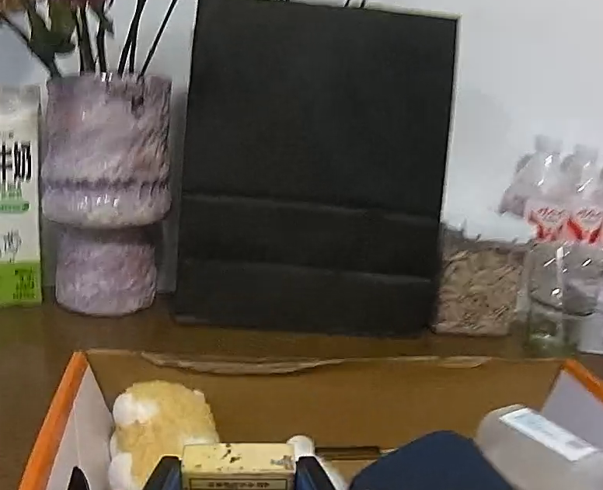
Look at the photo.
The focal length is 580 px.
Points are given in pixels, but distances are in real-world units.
Distance of the spot at (106, 57) relative to the spot at (497, 362)? No need to be exact.
Answer: 43 cm
Depth of the spot at (286, 377) from the viewer? No need to be exact.
Answer: 35 cm
Checking: how far is the spot at (219, 213) from my camera right now? No need to be exact.
Answer: 56 cm
What's the depth of the spot at (106, 57) in this frame? No need to be exact.
Answer: 51 cm
So is the spot at (497, 362) further from the camera than 60 cm, would you say? True or false?
Answer: false
Could you check if the spot at (335, 92) is closer to the camera than 130 cm? True or false?
Answer: true
Estimate the camera's range to the spot at (369, 367). No need to be exact.
Answer: 35 cm
